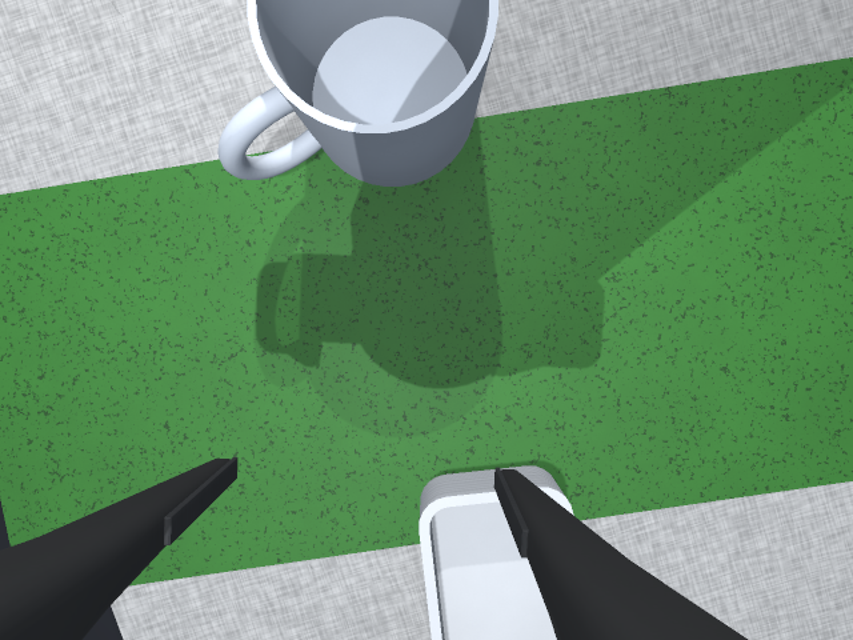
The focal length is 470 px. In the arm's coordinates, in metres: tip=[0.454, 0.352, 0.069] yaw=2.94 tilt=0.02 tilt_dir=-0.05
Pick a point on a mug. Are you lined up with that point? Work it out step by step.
Mug: pixel (365, 84)
Where the gripper would land: (393, 398)
Error right in the picture ~ -0.018 m
Error up in the picture ~ 0.155 m
Picture right, in the arm's axes = (cos(yaw), sin(yaw)) = (cos(2.94), sin(2.94)) = (-0.980, 0.200)
Picture up, in the arm's axes = (-sin(yaw), cos(yaw)) = (-0.200, -0.980)
Move = error right * picture right + error up * picture up = -0.018 * (-0.980, 0.200) + 0.155 * (-0.200, -0.980) = (-0.013, -0.155) m
Target = tip + move = (0.454, 0.352) + (-0.013, -0.155) = (0.441, 0.197) m
Length of the move = sqrt((-0.013)**2 + (-0.155)**2) = 0.156 m
Lined up (within 0.02 m)? 0.156 >= 0.02, so no
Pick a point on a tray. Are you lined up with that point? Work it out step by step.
Tray: pixel (479, 560)
Where the gripper would land: (393, 398)
Error right in the picture ~ 0.048 m
Error up in the picture ~ -0.082 m
Picture right, in the arm's axes = (cos(yaw), sin(yaw)) = (cos(2.94), sin(2.94)) = (-0.980, 0.200)
Picture up, in the arm's axes = (-sin(yaw), cos(yaw)) = (-0.200, -0.980)
Move = error right * picture right + error up * picture up = 0.048 * (-0.980, 0.200) + (-0.082) * (-0.200, -0.980) = (-0.031, 0.090) m
Target = tip + move = (0.454, 0.352) + (-0.031, 0.090) = (0.423, 0.442) m
Length of the move = sqrt((-0.031)**2 + 0.090**2) = 0.095 m
Lined up (within 0.02 m)? 0.095 >= 0.02, so no
